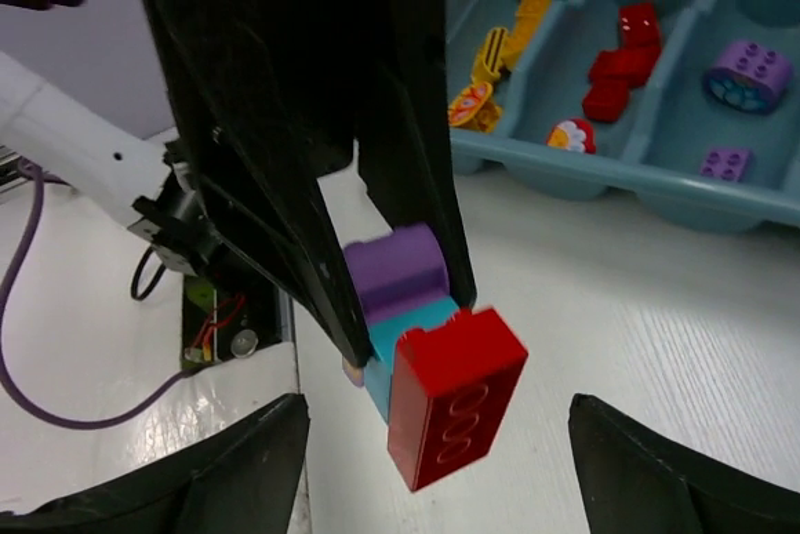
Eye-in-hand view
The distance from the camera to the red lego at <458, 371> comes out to 14 cm.
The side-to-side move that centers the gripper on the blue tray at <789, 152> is 28 cm to the right.
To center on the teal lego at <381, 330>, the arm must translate left.
